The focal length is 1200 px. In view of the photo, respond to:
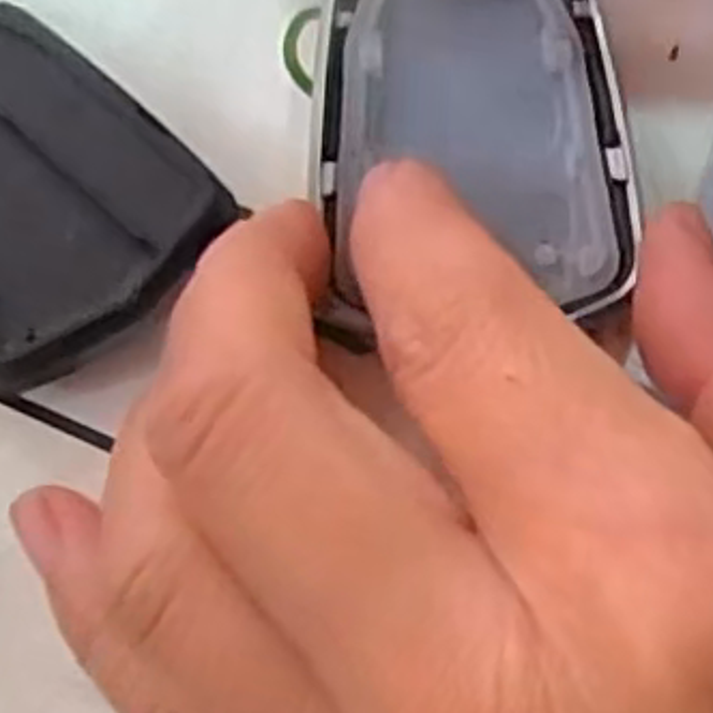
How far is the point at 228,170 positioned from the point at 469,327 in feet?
0.208

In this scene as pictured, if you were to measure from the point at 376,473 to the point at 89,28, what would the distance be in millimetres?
93

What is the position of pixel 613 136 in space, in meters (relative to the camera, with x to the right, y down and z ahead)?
(0.034, -0.029, 0.157)

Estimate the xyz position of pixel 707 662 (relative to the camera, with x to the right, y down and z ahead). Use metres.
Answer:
(0.028, 0.024, 0.091)

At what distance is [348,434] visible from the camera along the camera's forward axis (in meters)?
0.114

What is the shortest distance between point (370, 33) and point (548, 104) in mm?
26

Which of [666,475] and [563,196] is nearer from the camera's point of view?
[666,475]

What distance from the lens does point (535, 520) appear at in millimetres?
103

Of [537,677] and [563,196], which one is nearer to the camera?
[537,677]

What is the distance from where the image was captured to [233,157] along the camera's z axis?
0.169m

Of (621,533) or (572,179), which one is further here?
(572,179)

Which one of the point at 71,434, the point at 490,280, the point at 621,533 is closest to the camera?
the point at 621,533

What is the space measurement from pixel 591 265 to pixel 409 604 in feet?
0.216

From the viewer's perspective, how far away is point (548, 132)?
0.529 feet

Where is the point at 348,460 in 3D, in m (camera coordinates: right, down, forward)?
(-0.001, 0.010, 0.112)

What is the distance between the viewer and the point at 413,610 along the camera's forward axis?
10.3 centimetres

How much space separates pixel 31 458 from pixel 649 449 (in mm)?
85

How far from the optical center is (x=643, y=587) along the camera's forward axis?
9.5 cm

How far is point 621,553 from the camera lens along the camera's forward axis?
0.097 metres

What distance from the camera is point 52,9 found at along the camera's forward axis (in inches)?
6.91

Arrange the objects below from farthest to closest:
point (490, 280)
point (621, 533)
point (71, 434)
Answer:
point (71, 434) → point (490, 280) → point (621, 533)

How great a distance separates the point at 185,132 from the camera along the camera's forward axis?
17.0cm
